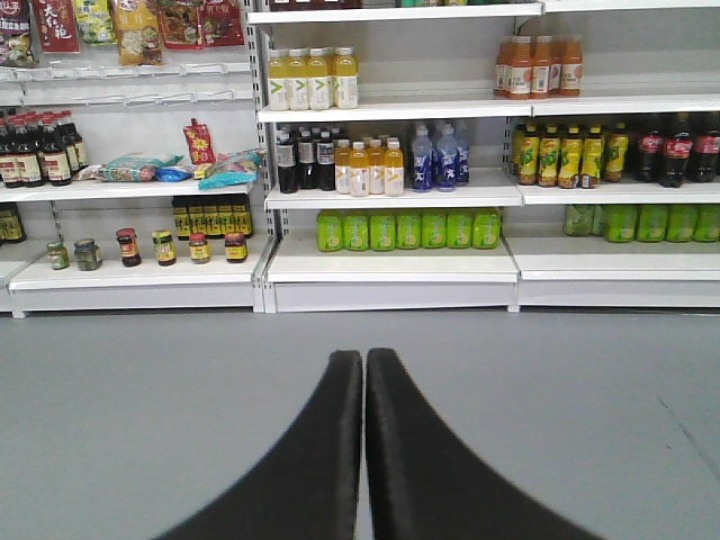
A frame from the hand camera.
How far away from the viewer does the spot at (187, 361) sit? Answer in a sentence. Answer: It's 1.8 meters away.
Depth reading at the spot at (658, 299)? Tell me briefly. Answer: Approximately 2.0 meters.
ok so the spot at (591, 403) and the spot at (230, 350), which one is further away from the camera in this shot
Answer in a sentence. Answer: The more distant is the spot at (230, 350).
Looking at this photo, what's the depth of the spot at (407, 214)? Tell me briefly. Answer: About 2.1 meters from the camera.
